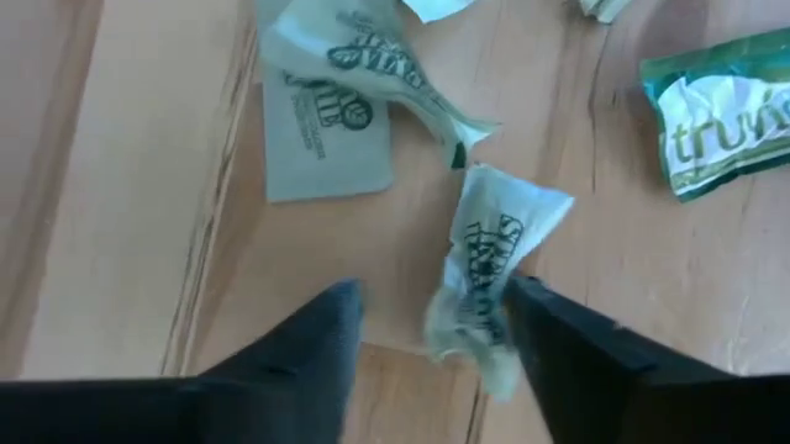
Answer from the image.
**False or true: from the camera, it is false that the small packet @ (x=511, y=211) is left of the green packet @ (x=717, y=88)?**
false

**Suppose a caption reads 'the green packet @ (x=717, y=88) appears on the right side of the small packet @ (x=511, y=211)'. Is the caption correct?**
yes

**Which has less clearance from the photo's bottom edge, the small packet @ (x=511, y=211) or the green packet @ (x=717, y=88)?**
the small packet

